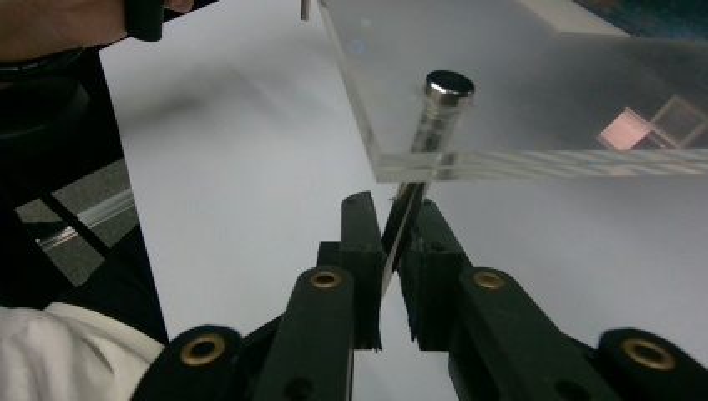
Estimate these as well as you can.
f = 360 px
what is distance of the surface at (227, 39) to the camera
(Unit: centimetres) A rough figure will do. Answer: 38
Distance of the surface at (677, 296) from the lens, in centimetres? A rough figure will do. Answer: 13
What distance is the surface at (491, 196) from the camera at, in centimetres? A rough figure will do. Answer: 18
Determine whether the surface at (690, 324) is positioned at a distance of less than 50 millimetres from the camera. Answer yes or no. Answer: no
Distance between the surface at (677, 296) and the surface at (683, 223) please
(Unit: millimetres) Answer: 36
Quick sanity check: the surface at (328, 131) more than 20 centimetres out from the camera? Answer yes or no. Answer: yes
